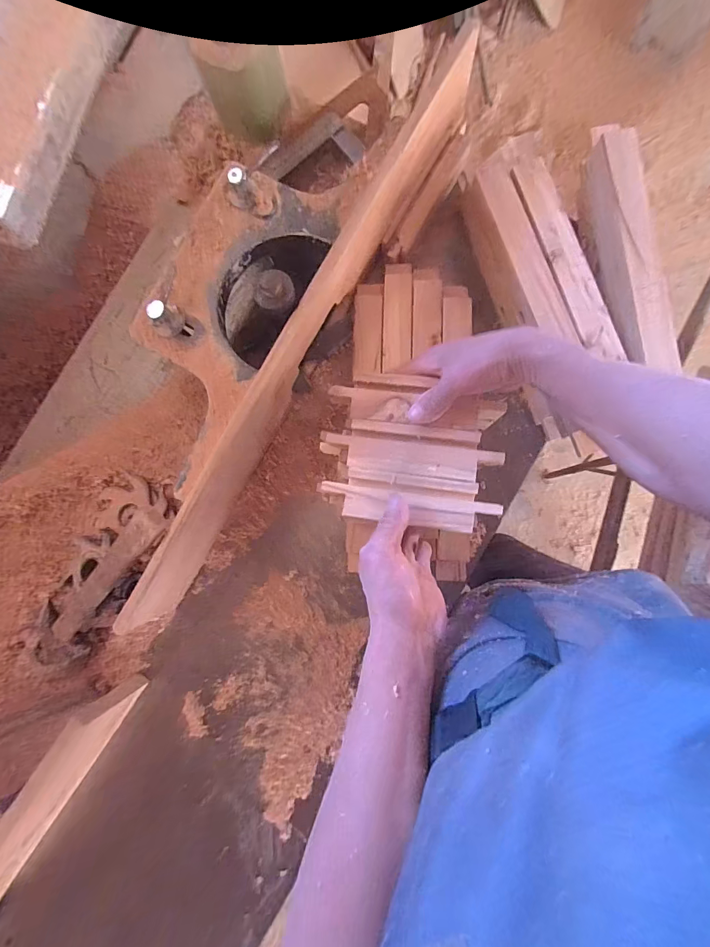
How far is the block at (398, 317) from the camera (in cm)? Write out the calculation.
Edges: (398, 263), (396, 370)
True span ≈ 14.4 cm
Span in pixels = √((398 - 396)² + (370 - 263)²) = 107 px
Focal length ≈ 400 px
Distance = focal length × true span / span in pixels = 400 × 14.4 / 107 = 53.8 cm
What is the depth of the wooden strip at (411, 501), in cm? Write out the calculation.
Edges: (319, 486), (502, 512)
True span ≈ 18.6 cm
Span in pixels = √((502 - 319)² + (512 - 486)²) = 185 px
Distance = focal length × true span / span in pixels = 400 × 18.6 / 185 = 40.2 cm
